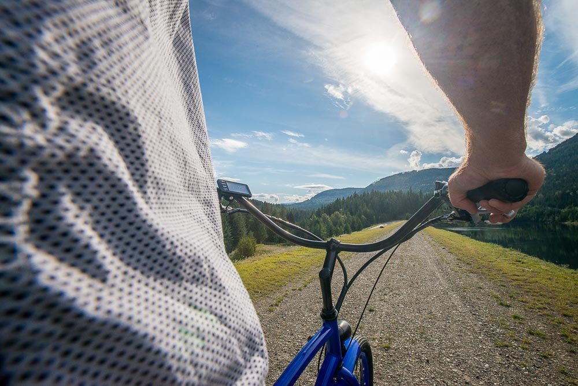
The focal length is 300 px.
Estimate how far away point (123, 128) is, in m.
0.327
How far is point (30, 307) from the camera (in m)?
0.298
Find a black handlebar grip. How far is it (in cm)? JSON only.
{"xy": [500, 190], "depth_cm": 45.2}
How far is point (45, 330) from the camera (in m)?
0.300
